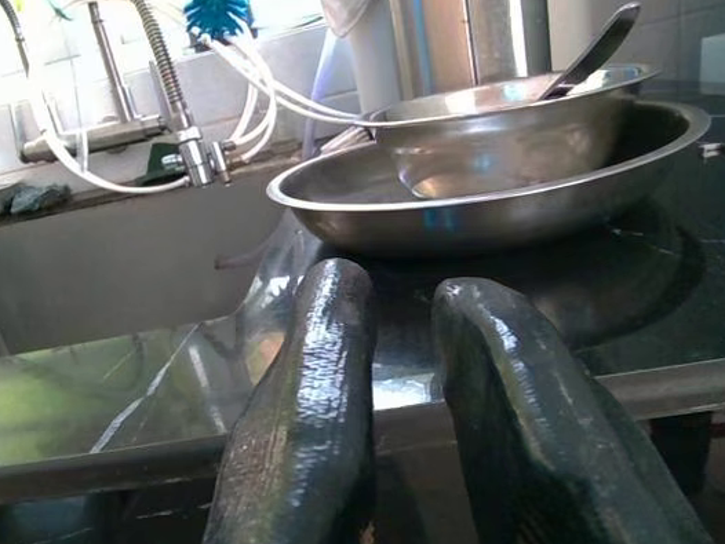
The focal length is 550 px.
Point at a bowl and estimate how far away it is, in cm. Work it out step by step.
Location: (473, 141)
Edge pixels: (392, 158), (627, 111)
Apparent size = √((627 − 392)² + (158 − 111)²) = 240 px
Actual size ≈ 10.4 cm
Distance from the camera = focal length × actual size / apparent size = 550 × 10.4 / 240 = 23.8 cm
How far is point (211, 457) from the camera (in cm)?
14.6
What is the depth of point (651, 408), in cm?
12.8
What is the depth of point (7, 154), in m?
0.67
